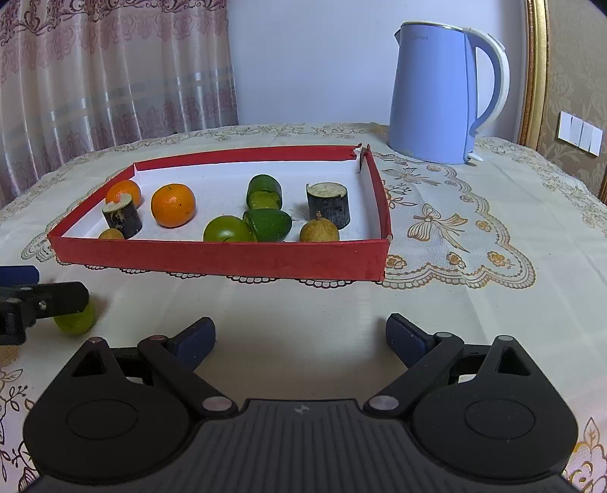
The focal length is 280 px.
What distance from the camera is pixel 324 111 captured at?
106.3cm

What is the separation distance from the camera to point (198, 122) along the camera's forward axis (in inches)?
45.36

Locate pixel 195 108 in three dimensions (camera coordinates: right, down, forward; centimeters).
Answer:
(-47.4, -65.0, 110.6)

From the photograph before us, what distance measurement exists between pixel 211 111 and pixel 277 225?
123.9 cm

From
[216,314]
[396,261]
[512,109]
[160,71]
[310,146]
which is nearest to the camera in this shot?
[216,314]

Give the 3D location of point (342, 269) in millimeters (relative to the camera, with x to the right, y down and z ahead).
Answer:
(27, 11, 181)

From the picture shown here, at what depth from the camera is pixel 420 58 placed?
1.053 ft

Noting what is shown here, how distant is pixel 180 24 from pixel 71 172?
0.865 meters

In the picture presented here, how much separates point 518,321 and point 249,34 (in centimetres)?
136.1

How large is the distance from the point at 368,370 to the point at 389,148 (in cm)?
40.0

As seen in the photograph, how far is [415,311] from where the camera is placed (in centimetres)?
16.4

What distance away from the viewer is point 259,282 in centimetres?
19.2

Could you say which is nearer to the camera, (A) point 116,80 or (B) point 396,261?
(B) point 396,261

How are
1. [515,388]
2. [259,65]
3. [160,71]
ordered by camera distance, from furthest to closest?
[259,65], [160,71], [515,388]

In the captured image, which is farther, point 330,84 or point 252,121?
point 252,121

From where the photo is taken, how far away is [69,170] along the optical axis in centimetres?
50.7

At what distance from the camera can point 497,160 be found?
1.363ft

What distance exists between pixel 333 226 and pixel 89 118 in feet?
3.322

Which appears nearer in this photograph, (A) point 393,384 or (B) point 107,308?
(A) point 393,384

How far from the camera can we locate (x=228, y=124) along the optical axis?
128.5cm

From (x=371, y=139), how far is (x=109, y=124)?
37.93 inches

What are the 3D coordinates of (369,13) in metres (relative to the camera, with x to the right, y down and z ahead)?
(0.250, -0.863, 0.731)

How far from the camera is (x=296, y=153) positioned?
32.3 cm
